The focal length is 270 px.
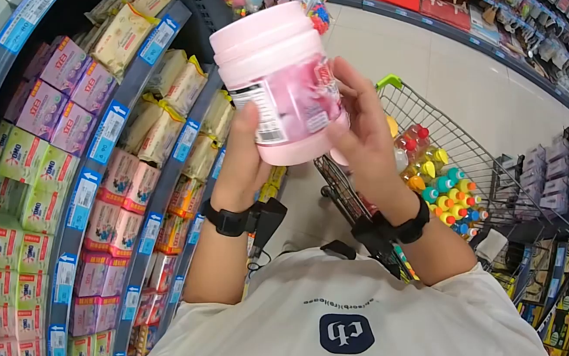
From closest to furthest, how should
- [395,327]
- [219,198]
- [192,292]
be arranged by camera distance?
[395,327] → [219,198] → [192,292]

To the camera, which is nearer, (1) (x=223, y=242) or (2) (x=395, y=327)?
(2) (x=395, y=327)

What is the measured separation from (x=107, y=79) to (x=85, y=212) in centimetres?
21.1

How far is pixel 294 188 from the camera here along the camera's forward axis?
1.545 m

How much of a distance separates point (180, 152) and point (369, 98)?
1.493 feet

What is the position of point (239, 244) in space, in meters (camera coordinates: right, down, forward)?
(-0.060, 0.090, 0.351)

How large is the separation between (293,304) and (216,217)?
0.145m

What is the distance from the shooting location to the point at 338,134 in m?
0.229

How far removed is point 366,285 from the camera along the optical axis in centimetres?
34.6

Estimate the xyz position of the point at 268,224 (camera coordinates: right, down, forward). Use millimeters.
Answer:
(-20, 61, 345)

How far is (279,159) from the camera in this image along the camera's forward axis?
0.888ft

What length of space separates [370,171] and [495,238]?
2.629 ft

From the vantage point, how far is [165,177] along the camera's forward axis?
0.551 metres

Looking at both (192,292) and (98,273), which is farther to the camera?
(98,273)

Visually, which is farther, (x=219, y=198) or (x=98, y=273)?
(x=98, y=273)

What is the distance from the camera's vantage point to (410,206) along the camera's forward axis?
284 millimetres

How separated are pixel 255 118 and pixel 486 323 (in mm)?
321

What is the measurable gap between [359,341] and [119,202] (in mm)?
479

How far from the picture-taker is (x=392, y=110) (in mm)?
955

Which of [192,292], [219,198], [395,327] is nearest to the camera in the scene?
[395,327]

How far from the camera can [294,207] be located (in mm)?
1541

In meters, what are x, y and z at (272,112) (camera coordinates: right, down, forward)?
(-0.011, -0.059, 0.236)

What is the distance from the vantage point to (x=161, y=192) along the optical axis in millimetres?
549
